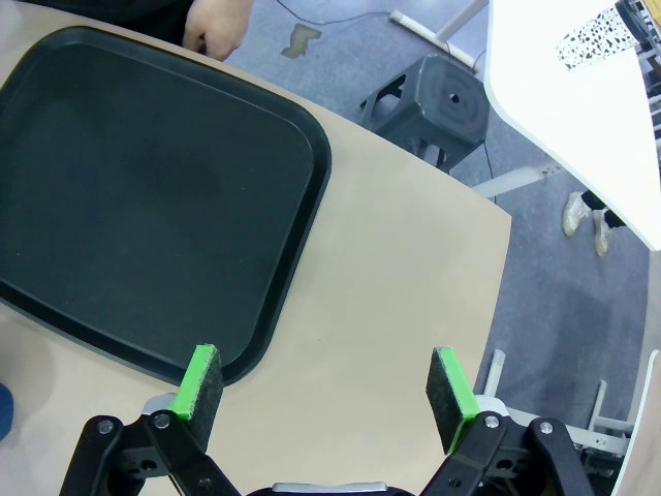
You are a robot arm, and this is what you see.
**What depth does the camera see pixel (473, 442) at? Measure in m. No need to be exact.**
0.09 m

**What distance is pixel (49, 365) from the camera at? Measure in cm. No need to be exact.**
25 cm

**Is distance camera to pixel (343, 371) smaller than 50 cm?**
yes

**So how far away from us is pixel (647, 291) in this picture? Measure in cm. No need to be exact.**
193 cm

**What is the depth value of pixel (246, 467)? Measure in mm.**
296 mm

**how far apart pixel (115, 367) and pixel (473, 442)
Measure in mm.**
291 mm

